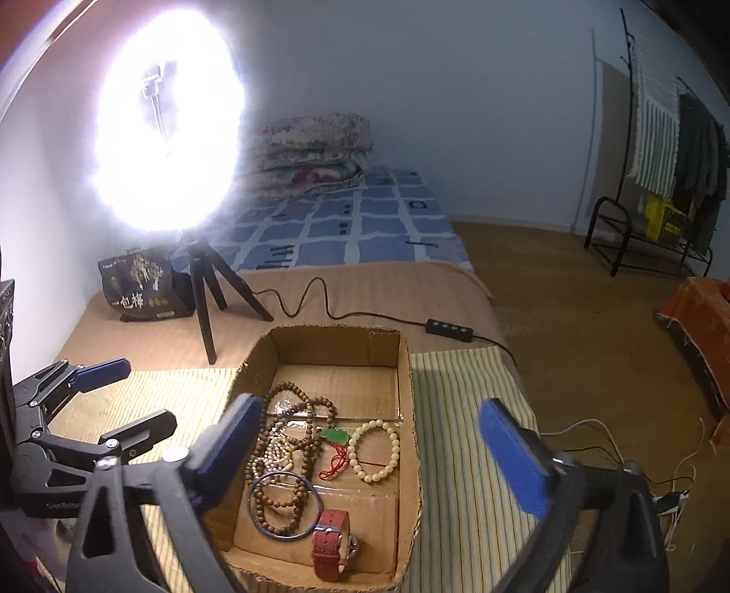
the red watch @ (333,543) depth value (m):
0.149
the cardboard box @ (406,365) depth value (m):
0.281
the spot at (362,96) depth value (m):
1.120
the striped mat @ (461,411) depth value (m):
0.293
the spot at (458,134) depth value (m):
1.235
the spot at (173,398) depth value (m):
0.315
